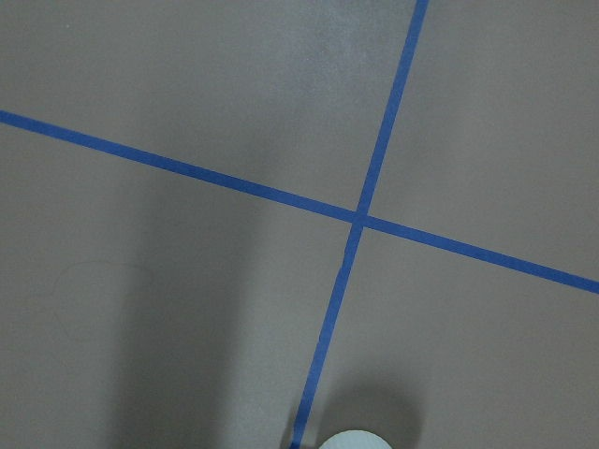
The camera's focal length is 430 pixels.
Looking through the camera, the spot at <31, 116> is about 36 centimeters away.
Looking through the camera, the spot at <383, 304> is about 37 centimeters away.
Looking through the camera, the spot at <356, 429> is about 36 centimeters away.
Looking through the camera, the spot at <221, 296> is about 36 centimeters away.
